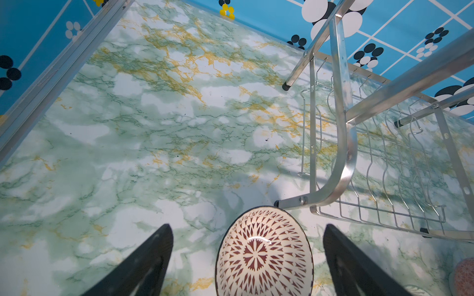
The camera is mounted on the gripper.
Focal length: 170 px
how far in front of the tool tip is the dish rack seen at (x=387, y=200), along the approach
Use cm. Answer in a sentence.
The fingertips would come level with the dish rack seen at (x=387, y=200) after a forward move of 18.1 cm.

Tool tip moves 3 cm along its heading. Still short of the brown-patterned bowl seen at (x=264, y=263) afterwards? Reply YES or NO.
YES

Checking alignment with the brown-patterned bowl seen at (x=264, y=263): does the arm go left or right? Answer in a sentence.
The side of the gripper that the brown-patterned bowl seen at (x=264, y=263) is on is the right.

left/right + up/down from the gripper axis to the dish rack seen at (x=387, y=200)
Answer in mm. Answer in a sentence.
To line the gripper up with the dish rack seen at (x=387, y=200) in its own frame, it should move 285 mm to the right and 165 mm down.

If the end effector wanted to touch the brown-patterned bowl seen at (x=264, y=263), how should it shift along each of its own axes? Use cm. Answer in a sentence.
Using the gripper's own axes, the move from the fingertips to the brown-patterned bowl seen at (x=264, y=263) is 2.6 cm to the right, 15.2 cm down and 6.6 cm forward.

